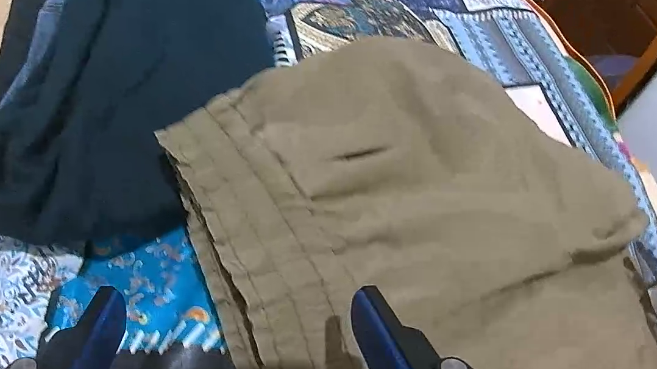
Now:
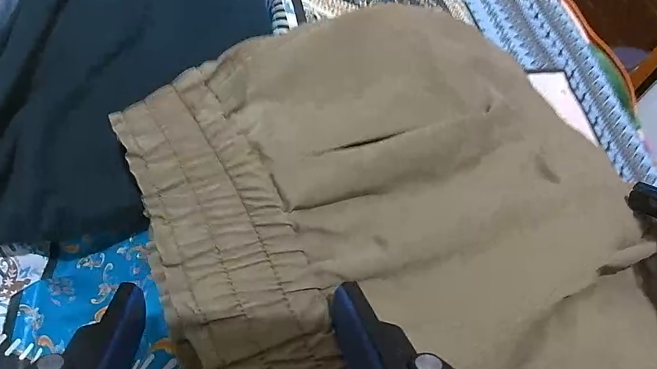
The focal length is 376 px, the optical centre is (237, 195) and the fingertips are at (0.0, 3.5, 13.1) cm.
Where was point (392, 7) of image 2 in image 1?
[378, 39]
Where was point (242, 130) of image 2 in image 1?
[265, 143]
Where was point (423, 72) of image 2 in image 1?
[412, 94]
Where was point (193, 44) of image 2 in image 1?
[209, 72]
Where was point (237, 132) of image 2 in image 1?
[262, 145]
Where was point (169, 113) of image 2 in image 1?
[205, 130]
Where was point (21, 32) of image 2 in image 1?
[61, 61]
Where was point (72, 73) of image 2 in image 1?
[106, 98]
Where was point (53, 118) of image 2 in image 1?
[88, 135]
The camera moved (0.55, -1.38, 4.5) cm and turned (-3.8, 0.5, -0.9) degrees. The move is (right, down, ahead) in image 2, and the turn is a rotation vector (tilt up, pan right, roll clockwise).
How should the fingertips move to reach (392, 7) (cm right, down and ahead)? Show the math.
Match in image 1: (378, 39)
Lens distortion: too large to triangulate
Estimated depth ~ 20.1 cm
Right of the camera ~ 9.8 cm
Down from the camera ~ -11.9 cm
From the fingertips = (right, down, depth) - fingertips = (9.8, -11.9, 20.1) - (0.0, 3.5, 13.1) = (9.8, -15.4, 7.0) cm
Would the fingertips close on that exact spot? no
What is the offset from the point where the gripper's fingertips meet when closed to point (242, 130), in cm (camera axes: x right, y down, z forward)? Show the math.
Match in image 1: (265, 143)
Lens distortion: too large to triangulate
Estimated depth ~ 15.7 cm
Right of the camera = (x - centre x) * depth / focal length = (242 - 237) * 15.7 / 376 = 0.2 cm
Down from the camera = (y - centre y) * depth / focal length = (130 - 195) * 15.7 / 376 = -2.7 cm
From the fingertips = (right, down, depth) - fingertips = (0.2, -2.7, 15.7) - (0.0, 3.5, 13.1) = (0.2, -6.2, 2.6) cm
Would the fingertips close on that exact spot? no
